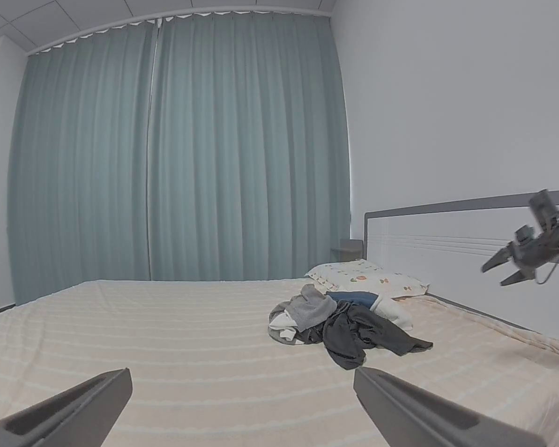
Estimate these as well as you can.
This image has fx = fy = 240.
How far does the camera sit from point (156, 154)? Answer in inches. approximately 72.3 in
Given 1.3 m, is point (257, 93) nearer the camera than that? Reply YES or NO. NO
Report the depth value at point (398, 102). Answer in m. approximately 1.351 m
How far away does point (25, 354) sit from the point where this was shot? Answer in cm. approximately 37.8 cm
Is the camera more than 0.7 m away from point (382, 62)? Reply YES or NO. YES
